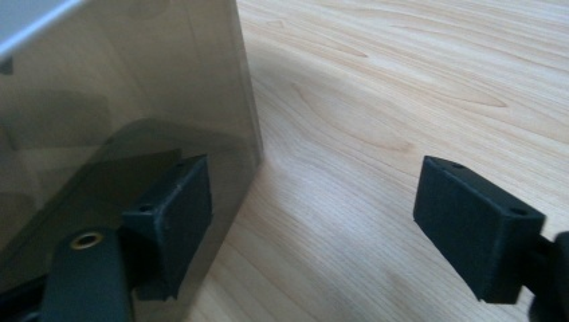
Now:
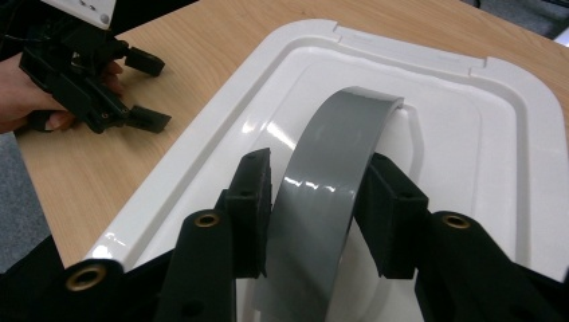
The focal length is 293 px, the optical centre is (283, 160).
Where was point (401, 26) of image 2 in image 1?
out of view
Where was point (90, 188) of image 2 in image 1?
out of view
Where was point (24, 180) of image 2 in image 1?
out of view
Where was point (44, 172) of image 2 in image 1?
out of view
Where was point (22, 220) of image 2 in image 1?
out of view
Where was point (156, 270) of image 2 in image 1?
on the gripper
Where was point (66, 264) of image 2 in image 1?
out of view
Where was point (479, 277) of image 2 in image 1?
on the gripper
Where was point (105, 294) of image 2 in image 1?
on the gripper
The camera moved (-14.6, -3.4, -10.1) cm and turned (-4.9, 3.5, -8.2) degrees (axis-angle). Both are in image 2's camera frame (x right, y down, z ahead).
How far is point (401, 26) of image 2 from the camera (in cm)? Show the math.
Match in image 1: out of view, so can't triangulate
Depth by eye ~ 41.1 cm
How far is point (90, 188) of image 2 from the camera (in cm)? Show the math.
Match in image 1: out of view, so can't triangulate
Depth by eye ~ 28.1 cm
